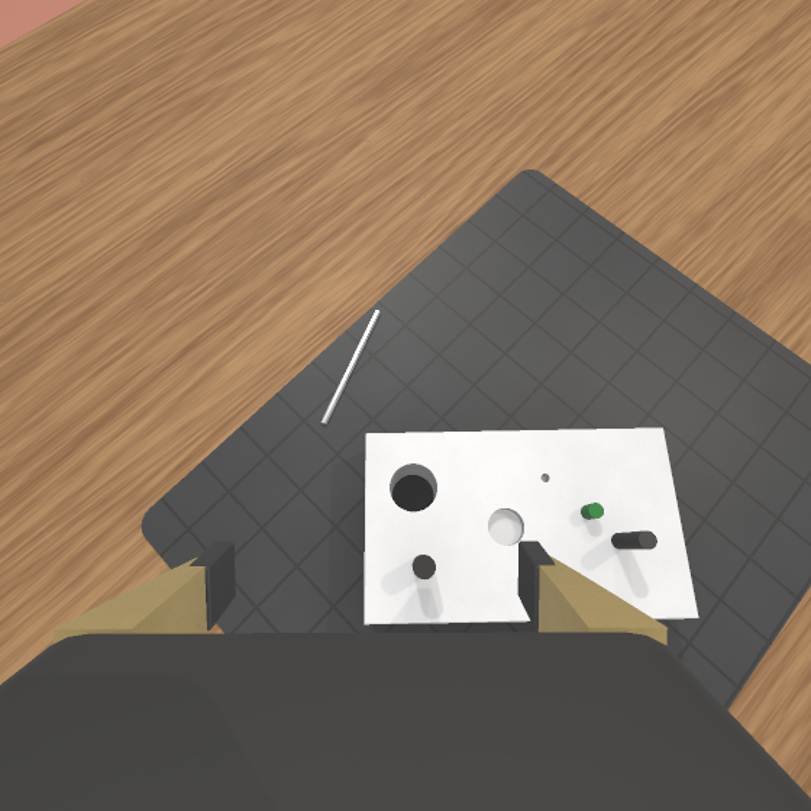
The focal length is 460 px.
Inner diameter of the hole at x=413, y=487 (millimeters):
23 millimetres
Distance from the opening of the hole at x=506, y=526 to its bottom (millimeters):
6 millimetres
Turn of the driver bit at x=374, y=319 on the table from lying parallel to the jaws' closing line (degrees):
67 degrees
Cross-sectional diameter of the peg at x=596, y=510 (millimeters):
7 millimetres
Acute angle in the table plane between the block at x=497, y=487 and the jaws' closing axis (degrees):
1 degree
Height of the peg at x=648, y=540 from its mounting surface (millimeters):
27 millimetres
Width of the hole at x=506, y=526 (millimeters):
17 millimetres
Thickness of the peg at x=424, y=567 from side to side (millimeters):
10 millimetres
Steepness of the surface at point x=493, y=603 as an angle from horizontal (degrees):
0 degrees
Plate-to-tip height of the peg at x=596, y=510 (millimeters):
10 millimetres
